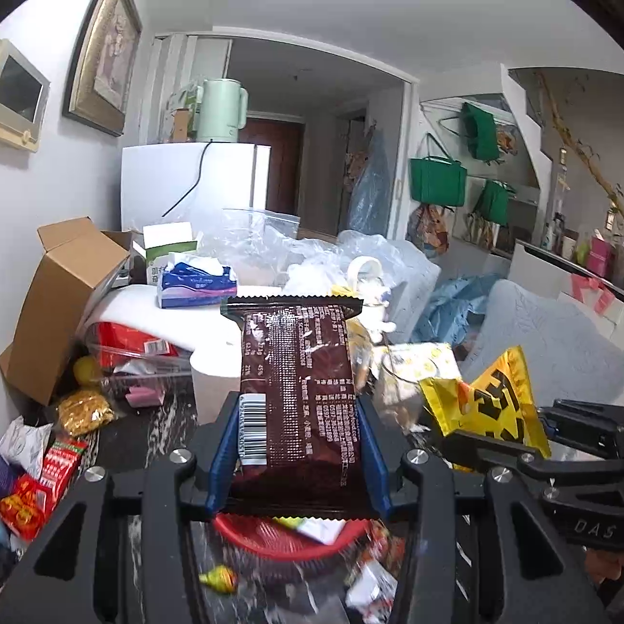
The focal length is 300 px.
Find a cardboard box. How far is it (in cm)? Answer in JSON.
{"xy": [79, 265], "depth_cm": 31.3}
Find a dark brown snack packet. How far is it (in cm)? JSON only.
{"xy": [298, 423], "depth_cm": 10.2}
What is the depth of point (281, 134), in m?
3.24
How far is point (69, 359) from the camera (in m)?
0.40
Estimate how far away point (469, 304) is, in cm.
153.2
